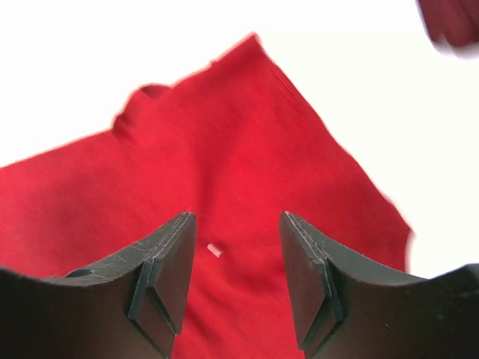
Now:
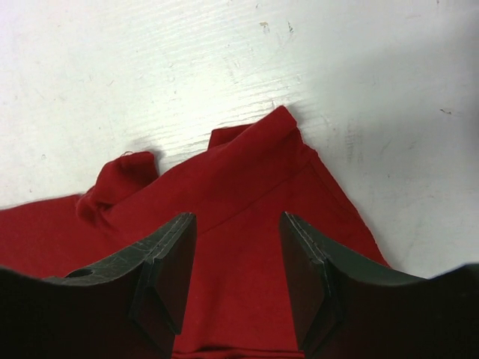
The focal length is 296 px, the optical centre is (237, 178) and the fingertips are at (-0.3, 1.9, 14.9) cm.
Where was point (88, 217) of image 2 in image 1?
[118, 132]
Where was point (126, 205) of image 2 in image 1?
[143, 123]
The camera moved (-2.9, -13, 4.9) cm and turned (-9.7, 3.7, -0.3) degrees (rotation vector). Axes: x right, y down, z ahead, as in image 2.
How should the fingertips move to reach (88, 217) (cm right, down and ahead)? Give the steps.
In image 1: (118, 132)
Lens distortion: small
Corrected for the turn = (118, 132) rotated by (9.7, -3.7, 0.3) degrees = (90, 76)
Shift in y = 76 − 217 = -141 px
Pixels from centre = 76 − 178 = -102 px
Depth = (focal length × move down − pixels from centre × move ahead) / shift = (296 × (-13) − (-102) × 4.9) / (-141) = (-3848 − (-499.8)) / (-141) = -3348.2 / (-141) = 23.7 cm
Right of the camera = (x − centre x) × depth / focal length = (88 − 237) × 23.7 / 296 = -11.9 cm
Down from the camera = (y − centre y) × depth / focal length = (217 − 178) × 23.7 / 296 = 3.1 cm
Offset = (right, down, depth) − fingertips = (-11.9, 3.1, 23.7) − (-0.3, 1.9, 14.9) = (-11.6, 1.2, 8.8) cm
Between the fingers? no
